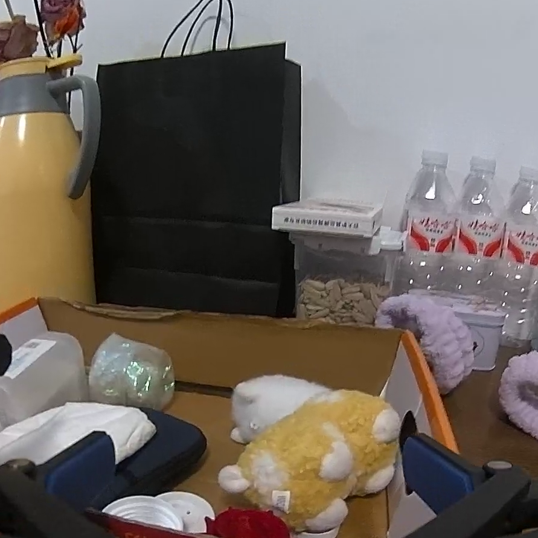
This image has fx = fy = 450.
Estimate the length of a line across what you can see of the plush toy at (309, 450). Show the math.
Actual span: about 5.2 cm
Opposite edges: (283, 418), (347, 496)
Apparent span = sqrt((347 - 283)^2 + (496 - 418)^2) = 101 px
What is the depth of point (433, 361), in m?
0.36
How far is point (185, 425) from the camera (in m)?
0.28
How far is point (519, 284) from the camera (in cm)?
47.9
